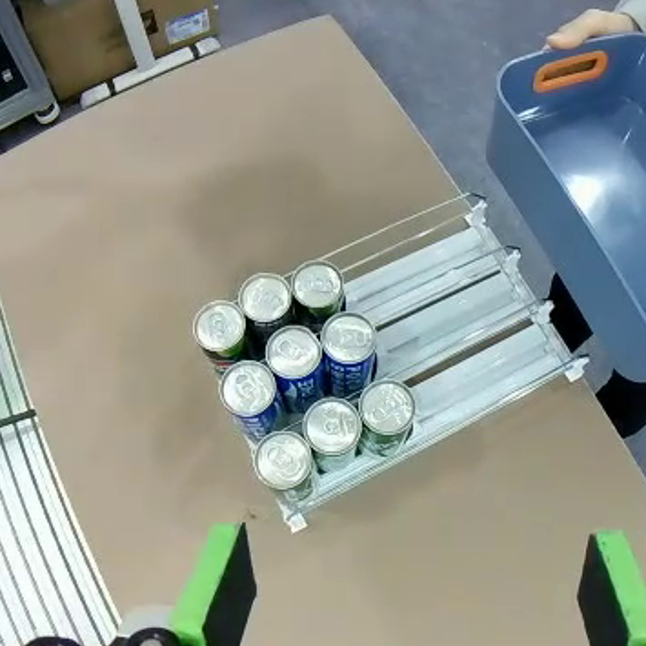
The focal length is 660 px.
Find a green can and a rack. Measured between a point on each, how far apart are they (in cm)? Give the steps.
Green can: at (384, 403), depth ≈ 58.1 cm
Rack: at (466, 333), depth ≈ 75.5 cm
Difference across the image ≈ 11.3 cm
Depth difference = 75.5 − 58.1 = 17.4 cm
Total distance = √(difference across the image² + depth difference²) = √(11.3² + 17.4²) = 20.7 cm
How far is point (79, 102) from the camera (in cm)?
185.2
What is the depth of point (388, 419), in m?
0.578
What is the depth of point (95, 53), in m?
1.727
